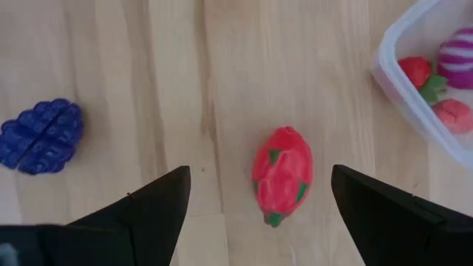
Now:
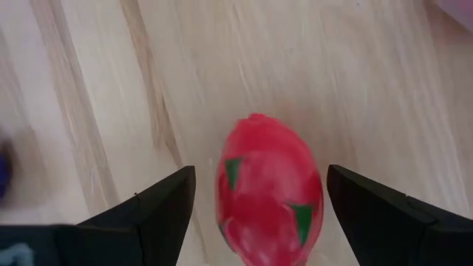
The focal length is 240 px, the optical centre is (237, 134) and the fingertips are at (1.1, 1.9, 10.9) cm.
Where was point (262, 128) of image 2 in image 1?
[293, 136]
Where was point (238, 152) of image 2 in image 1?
[277, 146]
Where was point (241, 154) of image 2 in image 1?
[279, 147]
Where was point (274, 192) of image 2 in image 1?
[292, 172]
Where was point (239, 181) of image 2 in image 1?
[277, 161]
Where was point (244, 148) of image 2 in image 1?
[282, 145]
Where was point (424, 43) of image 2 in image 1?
[367, 98]
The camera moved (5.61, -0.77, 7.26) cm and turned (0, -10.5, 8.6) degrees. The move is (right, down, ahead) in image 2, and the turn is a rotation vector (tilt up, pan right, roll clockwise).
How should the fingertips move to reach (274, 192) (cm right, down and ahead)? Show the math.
In image 1: (292, 172)
Lens distortion: small
Without the rotation = (292, 172) rotated by (0, 10.5, -8.6) degrees = (346, 162)
Disparity in x = 346 − 274 = 72 px
Pixels from centre = 346 − 237 = 109 px
Depth = (focal length × move right − pixels from centre × move ahead) ÷ disparity = (240 × 5.61 − 109 × 7.26) ÷ 72 = (1346.4 − 791.34) ÷ 72 = 555.06 ÷ 72 = 7.7 cm
Right of the camera = (x − centre x) × depth ÷ focal length = (274 − 237) × 7.7 ÷ 240 = 1.2 cm
Down from the camera = (y − centre y) × depth ÷ focal length = (192 − 134) × 7.7 ÷ 240 = 1.9 cm
Offset = (right, down, depth) − fingertips = (1.2, 1.9, 7.7) − (1.1, 1.9, 10.9) = (0.1, 0.0, -3.2) cm
If I closed now, would that point be between the fingertips? maybe
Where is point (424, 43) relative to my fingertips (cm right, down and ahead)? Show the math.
In image 1: (367, 98)
Lens distortion: small
Without the rotation = (367, 98) rotated by (0, 10.5, -8.6) degrees = (423, 68)
Disparity in y = 68 − 43 = 25 px
Pixels from centre = 68 − 134 = -66 px
Depth = (focal length × move down − pixels from centre × move ahead) ÷ disparity = (240 × (-0.77) − (-66) × 7.26) ÷ 25 = (-184.8 − (-479.16)) ÷ 25 = 294.36 ÷ 25 = 11.8 cm
Right of the camera ≈ 9.4 cm
Down from the camera ≈ -4.5 cm
Offset = (right, down, depth) − fingertips = (9.4, -4.5, 11.8) − (1.1, 1.9, 10.9) = (8.3, -6.4, 0.9) cm
If I closed now, would that point be between the fingertips? no
